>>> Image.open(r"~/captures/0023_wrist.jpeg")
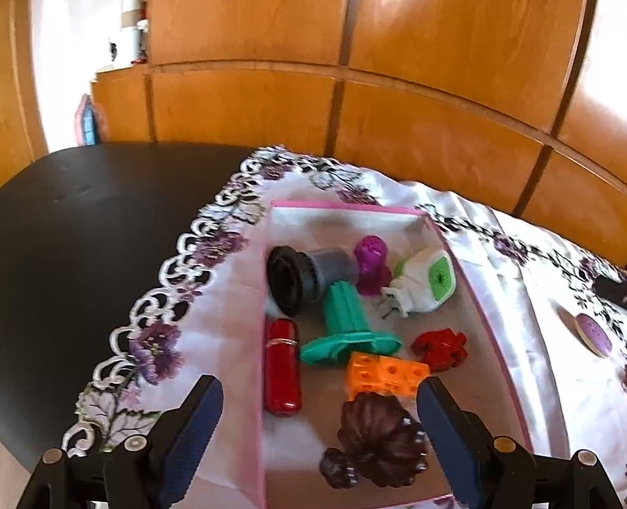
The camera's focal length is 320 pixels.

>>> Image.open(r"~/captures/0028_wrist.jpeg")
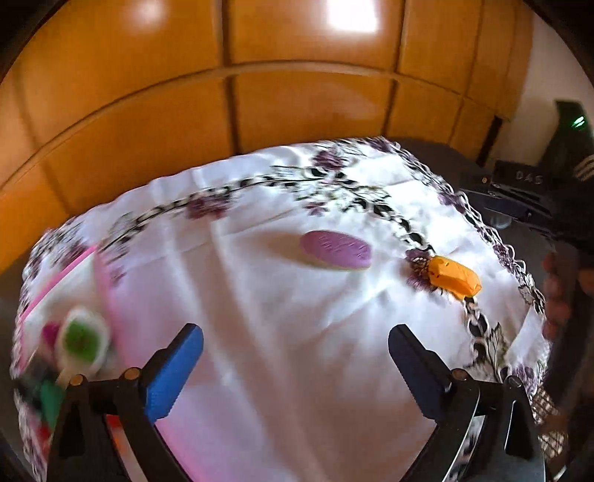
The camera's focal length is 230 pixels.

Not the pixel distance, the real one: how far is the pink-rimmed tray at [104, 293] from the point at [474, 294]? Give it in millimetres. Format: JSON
{"answer_mm": 421}

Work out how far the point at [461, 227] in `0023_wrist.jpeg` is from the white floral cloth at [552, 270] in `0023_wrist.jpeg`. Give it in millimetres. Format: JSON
{"answer_mm": 168}

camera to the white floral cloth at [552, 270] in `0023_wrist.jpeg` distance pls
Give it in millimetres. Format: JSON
{"answer_mm": 381}

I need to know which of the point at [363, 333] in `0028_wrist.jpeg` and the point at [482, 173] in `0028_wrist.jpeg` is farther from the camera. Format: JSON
{"answer": "point at [482, 173] in `0028_wrist.jpeg`"}

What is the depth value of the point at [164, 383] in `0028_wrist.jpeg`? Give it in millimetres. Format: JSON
{"answer_mm": 65}

